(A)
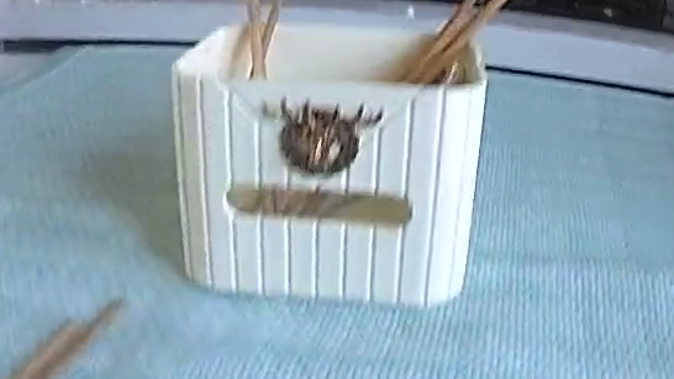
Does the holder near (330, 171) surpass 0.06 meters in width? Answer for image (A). yes
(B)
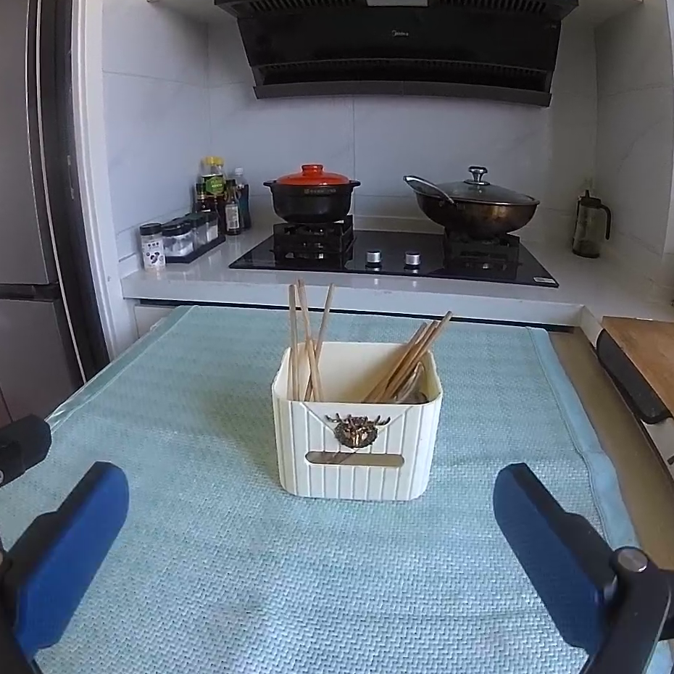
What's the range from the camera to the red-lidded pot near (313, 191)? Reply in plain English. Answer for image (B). The camera is 1.055 meters from the red-lidded pot near (313, 191).
